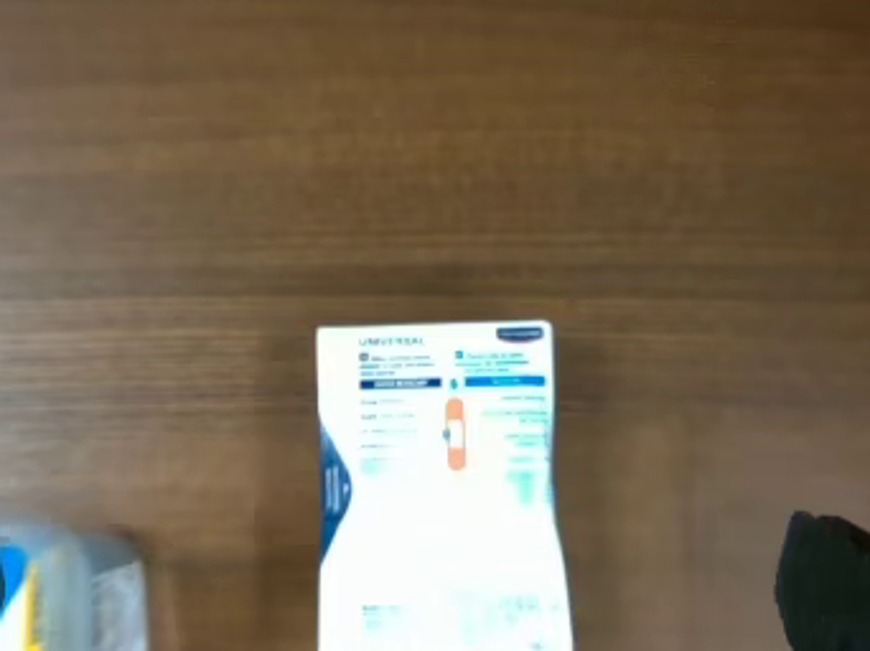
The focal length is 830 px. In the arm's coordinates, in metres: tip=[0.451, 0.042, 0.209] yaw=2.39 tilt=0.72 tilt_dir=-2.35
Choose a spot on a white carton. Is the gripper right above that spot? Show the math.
White carton: pixel (443, 555)
Spot straight below the gripper: (395, 516)
Gap right in the picture ≈ 0.015 m
Gap up in the picture ≈ -0.012 m
Picture right, in the arm's axes = (cos(yaw), sin(yaw)) = (cos(2.39), sin(2.39)) = (-0.731, 0.683)
Picture up, in the arm's axes = (-sin(yaw), cos(yaw)) = (-0.683, -0.731)
Move = gap right * picture right + gap up * picture up = 0.015 * (-0.731, 0.683) + (-0.012) * (-0.683, -0.731) = (-0.003, 0.019) m
Target = tip + move = (0.451, 0.042) + (-0.003, 0.019) = (0.448, 0.061) m
Distance to move = sqrt((-0.003)^2 + 0.019^2) = 0.019 m
Lined up (within 0.02 m)? 0.019 < 0.02, so yes
